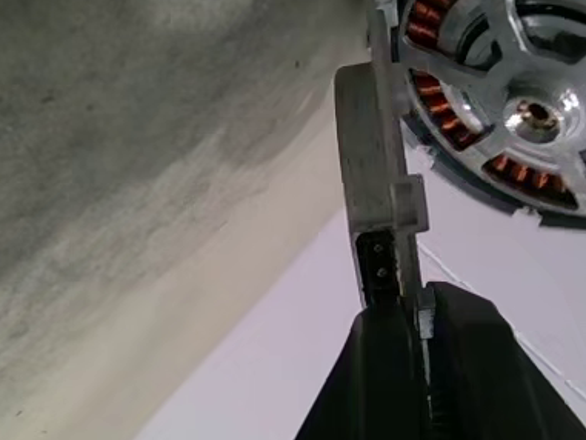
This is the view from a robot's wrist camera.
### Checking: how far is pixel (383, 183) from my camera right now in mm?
105 mm

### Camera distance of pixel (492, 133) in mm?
174 mm

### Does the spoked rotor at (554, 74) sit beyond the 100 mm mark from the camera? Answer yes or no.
yes

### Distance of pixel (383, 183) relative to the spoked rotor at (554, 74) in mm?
66 mm

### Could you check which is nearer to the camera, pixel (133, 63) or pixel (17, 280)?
pixel (133, 63)

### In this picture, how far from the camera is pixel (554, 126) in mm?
153 mm

